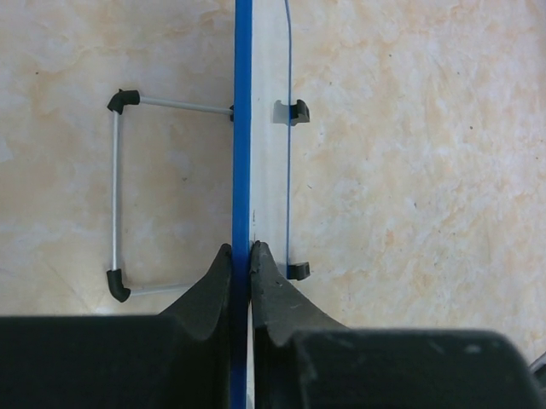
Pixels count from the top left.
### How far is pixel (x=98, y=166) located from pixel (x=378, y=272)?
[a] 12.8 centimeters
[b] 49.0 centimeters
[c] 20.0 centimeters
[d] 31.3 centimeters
d

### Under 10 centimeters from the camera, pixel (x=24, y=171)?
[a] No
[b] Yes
a

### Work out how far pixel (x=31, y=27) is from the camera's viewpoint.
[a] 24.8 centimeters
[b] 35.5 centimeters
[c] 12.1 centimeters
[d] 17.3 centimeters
a

